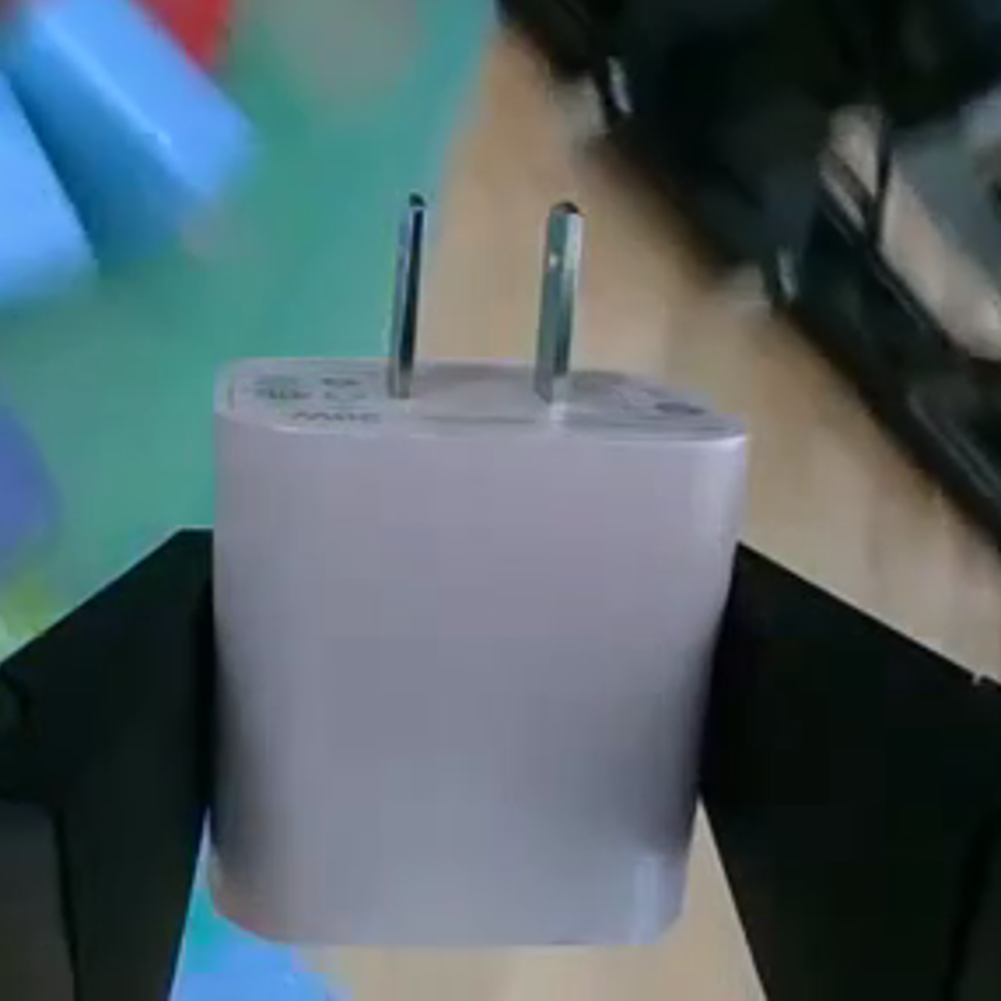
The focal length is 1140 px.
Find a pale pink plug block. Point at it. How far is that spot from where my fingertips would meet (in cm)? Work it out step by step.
Where the fingertips would meet: pixel (440, 581), depth: about 11.0 cm
Pale pink plug block: pixel (481, 631), depth: about 8.7 cm
Forward = object depth - fingertip depth = 8.7 - 11.0 = -2.3 cm
Right of the fingertips: about 0.1 cm
Down from the fingertips: about 0.0 cm
Distance = sqrt(forward^2 + right^2 + down^2) = sqrt((-2.3)^2 + 0.1^2 + 0.0^2) = 2.3 cm
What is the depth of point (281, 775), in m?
0.09
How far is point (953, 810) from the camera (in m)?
0.06
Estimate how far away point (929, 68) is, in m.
0.37
